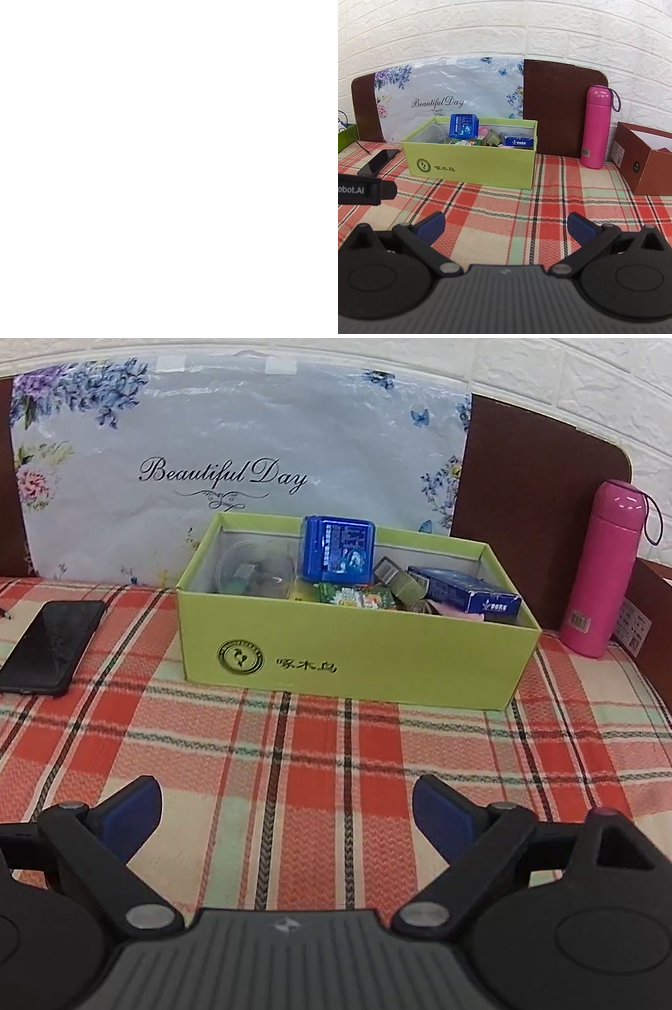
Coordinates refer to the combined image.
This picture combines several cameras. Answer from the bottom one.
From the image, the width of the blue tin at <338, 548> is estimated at 0.060 meters.
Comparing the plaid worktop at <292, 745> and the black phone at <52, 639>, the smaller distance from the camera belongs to the plaid worktop.
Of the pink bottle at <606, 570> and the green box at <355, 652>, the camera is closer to the green box.
